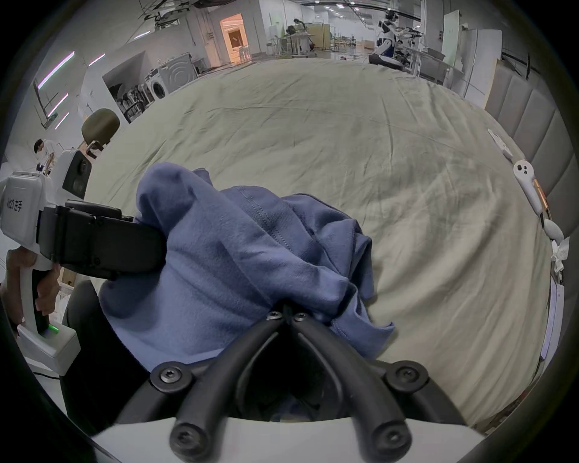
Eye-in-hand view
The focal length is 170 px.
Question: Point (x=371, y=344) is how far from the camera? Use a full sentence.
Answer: The depth of point (x=371, y=344) is 7.8 centimetres.

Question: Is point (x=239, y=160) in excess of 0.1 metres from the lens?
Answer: yes

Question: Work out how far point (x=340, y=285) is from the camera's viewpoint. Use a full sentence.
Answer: Along the camera's viewing axis, point (x=340, y=285) is 8.7 centimetres out.

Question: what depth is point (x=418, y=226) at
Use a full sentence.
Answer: Point (x=418, y=226) sits 11.7 centimetres from the camera.

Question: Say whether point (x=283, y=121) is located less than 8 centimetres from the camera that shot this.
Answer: no

